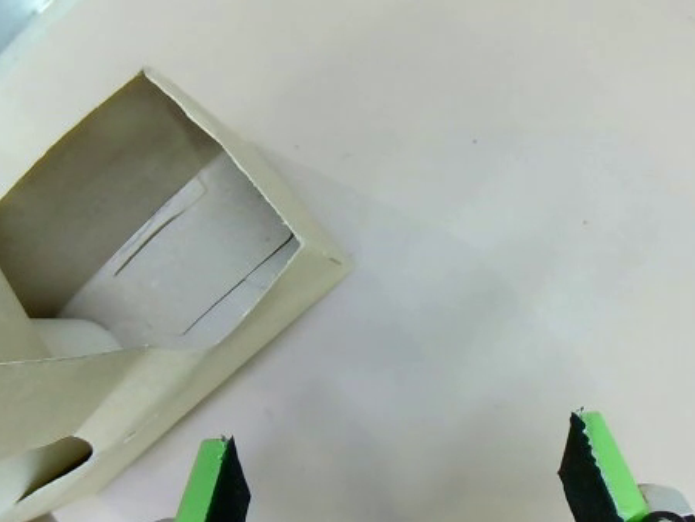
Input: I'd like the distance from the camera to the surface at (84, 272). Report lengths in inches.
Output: 10.1
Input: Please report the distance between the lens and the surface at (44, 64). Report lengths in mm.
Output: 295
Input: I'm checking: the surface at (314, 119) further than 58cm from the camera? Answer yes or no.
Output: No
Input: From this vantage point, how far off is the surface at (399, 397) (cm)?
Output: 23.3
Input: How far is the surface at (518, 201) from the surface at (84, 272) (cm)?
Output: 20.6
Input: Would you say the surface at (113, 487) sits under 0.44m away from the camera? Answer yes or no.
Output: Yes
